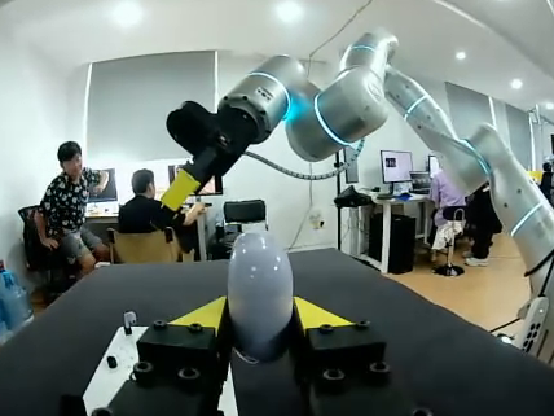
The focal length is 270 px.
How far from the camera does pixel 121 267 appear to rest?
626 millimetres

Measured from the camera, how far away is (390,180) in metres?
2.511

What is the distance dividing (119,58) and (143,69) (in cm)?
36.5

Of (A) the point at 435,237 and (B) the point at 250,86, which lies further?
(A) the point at 435,237

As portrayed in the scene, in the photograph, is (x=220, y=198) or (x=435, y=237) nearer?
(x=435, y=237)

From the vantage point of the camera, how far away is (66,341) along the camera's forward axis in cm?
26.7

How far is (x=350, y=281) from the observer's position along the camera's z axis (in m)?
0.519

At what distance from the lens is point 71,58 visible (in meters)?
2.073

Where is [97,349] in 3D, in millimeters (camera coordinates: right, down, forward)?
(-234, 192, 269)

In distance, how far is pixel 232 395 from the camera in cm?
22.0

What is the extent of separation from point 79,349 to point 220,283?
321mm

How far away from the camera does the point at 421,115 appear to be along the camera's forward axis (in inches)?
22.51

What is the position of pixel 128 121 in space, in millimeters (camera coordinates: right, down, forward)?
(-1622, -948, 2573)

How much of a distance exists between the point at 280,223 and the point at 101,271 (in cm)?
251.9

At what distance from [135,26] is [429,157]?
360.4 cm

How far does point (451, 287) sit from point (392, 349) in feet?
6.636

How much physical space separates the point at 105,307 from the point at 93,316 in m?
0.039

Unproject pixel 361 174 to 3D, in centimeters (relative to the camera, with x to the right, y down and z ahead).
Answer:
(95.0, -36.9, 293.3)

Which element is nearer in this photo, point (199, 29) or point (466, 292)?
point (466, 292)

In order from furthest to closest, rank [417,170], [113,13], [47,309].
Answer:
[417,170], [113,13], [47,309]

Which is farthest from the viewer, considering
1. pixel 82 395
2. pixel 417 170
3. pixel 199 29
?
pixel 417 170

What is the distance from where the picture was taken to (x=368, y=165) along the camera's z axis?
294.6 cm

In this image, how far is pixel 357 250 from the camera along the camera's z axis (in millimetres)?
2873
